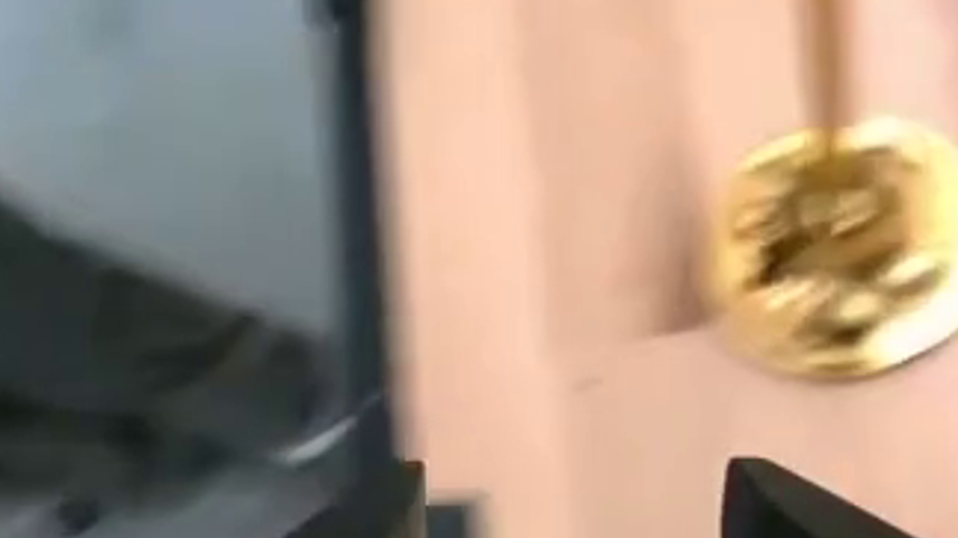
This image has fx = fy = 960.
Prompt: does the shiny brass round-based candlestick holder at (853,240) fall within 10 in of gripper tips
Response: yes

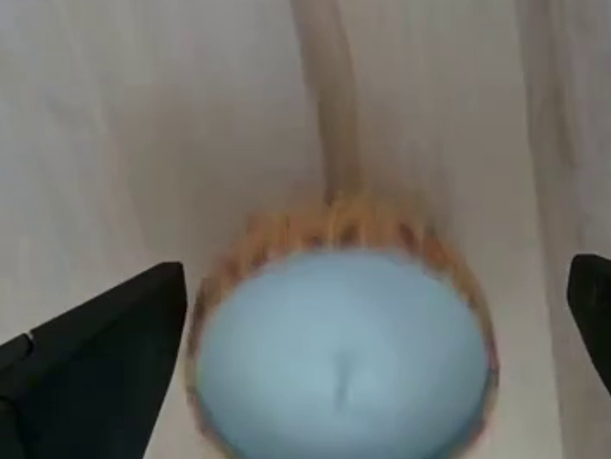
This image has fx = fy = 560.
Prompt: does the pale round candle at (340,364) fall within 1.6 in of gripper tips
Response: yes

